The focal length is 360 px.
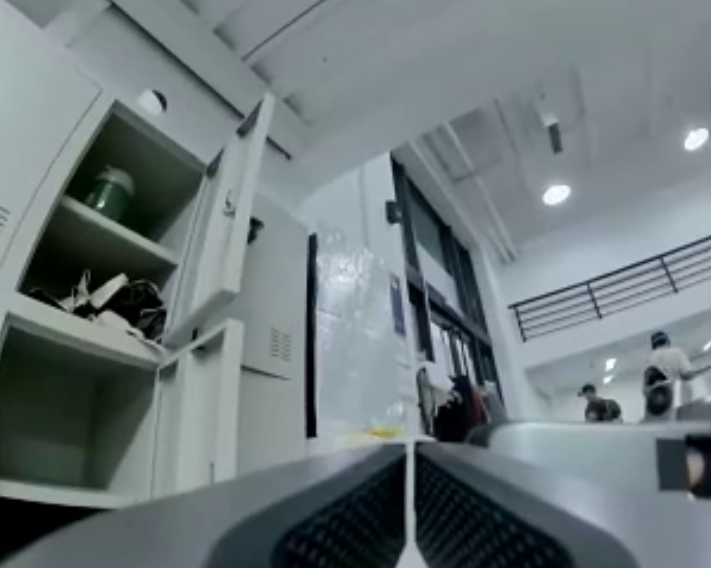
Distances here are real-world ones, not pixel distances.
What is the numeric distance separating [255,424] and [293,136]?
160.4cm

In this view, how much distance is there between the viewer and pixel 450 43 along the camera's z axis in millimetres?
1462

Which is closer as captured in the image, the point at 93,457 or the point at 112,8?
the point at 93,457

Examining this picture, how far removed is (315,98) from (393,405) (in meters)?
1.533

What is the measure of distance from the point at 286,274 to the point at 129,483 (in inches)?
21.05

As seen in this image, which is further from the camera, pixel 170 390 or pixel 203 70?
pixel 203 70

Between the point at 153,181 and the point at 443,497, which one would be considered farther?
the point at 153,181

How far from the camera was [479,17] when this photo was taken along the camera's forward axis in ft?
4.382

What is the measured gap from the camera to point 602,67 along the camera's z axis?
311.7 centimetres

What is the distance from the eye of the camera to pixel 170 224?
0.794 meters

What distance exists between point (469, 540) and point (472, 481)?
17 millimetres

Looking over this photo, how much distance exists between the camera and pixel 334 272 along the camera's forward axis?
108.8cm

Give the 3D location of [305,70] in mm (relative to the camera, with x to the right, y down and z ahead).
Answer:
(-266, -1042, 1607)

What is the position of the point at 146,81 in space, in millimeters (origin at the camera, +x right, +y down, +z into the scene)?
(-830, -769, 1209)

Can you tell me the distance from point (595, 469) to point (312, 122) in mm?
2072

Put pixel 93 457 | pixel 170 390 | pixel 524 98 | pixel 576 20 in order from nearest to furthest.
pixel 170 390 < pixel 93 457 < pixel 576 20 < pixel 524 98

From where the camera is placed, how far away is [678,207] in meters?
4.463

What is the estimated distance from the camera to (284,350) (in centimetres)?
76.4

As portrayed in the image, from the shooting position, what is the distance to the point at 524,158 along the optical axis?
4543 millimetres

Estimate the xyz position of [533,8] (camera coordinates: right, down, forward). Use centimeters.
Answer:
(77.3, -126.7, 125.5)

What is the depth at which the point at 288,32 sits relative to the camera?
1432 millimetres

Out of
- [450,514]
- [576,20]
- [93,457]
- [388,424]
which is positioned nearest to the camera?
[450,514]

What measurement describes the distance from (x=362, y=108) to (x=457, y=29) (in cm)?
60.3
